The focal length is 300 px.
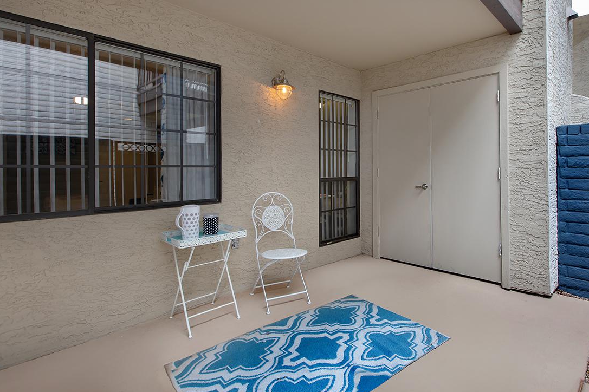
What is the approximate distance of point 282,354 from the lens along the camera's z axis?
212 cm

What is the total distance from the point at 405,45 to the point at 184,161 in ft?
9.27

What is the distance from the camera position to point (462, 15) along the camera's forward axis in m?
2.81

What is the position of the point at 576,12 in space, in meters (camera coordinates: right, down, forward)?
(3.48, -2.27, 3.58)

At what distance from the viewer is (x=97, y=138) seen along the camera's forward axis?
2.43m

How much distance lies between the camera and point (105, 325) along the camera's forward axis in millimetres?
2459

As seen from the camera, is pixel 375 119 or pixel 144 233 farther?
pixel 375 119

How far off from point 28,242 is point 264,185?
200cm

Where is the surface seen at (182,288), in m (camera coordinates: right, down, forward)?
(-1.01, 0.85, 2.84)

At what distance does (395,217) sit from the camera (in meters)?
4.21

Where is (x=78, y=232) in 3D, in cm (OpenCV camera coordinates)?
(-159, 26, 232)

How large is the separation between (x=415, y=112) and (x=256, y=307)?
120 inches

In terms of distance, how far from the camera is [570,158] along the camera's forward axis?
3.06 metres

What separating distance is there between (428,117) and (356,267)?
2148 mm

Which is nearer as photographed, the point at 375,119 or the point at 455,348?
the point at 455,348

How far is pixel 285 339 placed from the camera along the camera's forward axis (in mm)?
2314

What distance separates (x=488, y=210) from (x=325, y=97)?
243cm

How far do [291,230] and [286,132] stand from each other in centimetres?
116

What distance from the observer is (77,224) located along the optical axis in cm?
232

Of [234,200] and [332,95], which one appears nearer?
[234,200]

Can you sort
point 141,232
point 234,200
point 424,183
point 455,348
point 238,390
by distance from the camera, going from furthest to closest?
point 424,183
point 234,200
point 141,232
point 455,348
point 238,390

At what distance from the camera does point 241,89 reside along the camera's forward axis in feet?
10.4

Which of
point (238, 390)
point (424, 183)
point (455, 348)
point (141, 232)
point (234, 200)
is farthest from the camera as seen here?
point (424, 183)
